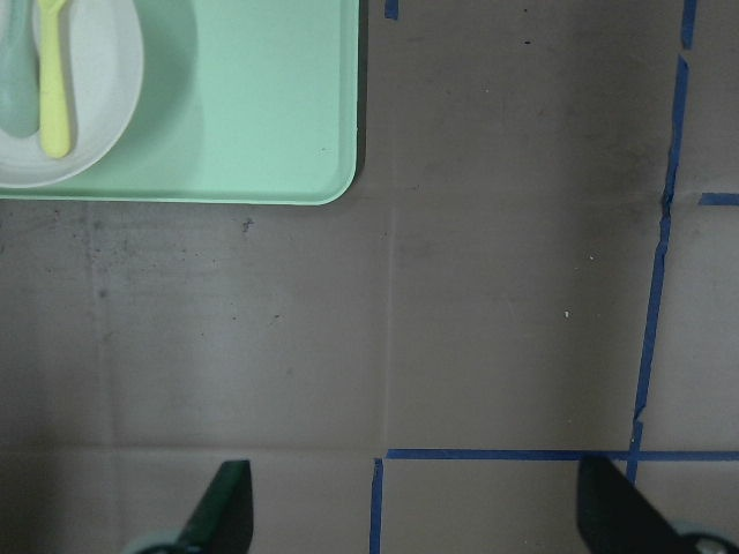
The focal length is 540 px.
**Say how far the point at (183,184) is from the fork at (51,82). [cm] Just the number.**
12.3

**How much distance separates the camera from the fork at (51,82) in cm? Just the number.**
41.5

**distance the point at (34,239) and the point at (430,224)
[cm] Just the number.**
33.2

**How far does the point at (240,124) sit from the point at (304,30) in cm? Just the number.**
8.8

